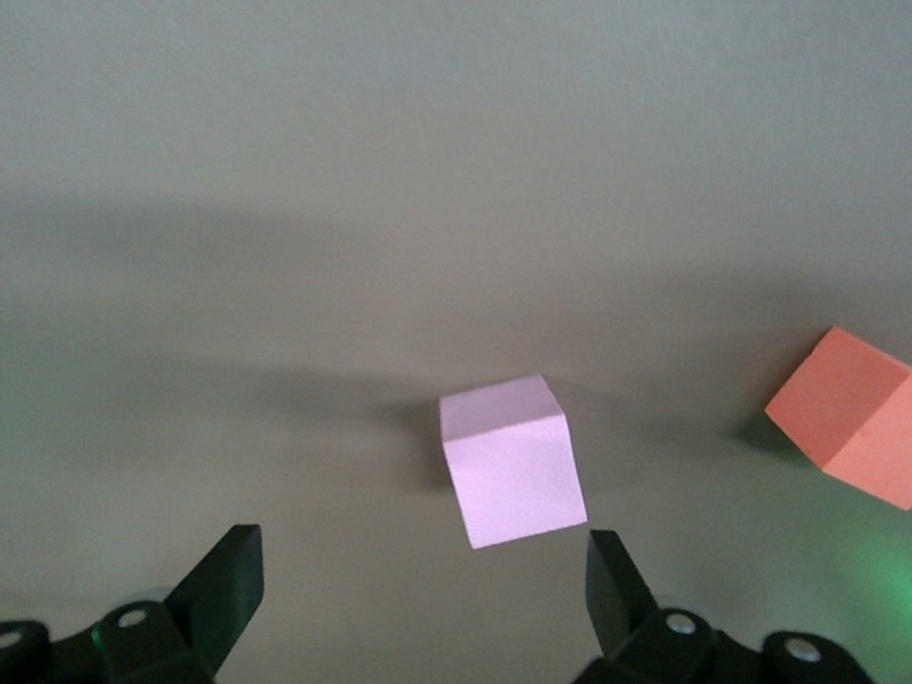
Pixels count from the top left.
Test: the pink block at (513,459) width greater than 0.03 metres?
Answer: Yes.
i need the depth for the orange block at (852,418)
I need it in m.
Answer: 0.27 metres.
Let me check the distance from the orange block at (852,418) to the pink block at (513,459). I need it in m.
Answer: 0.17 metres.
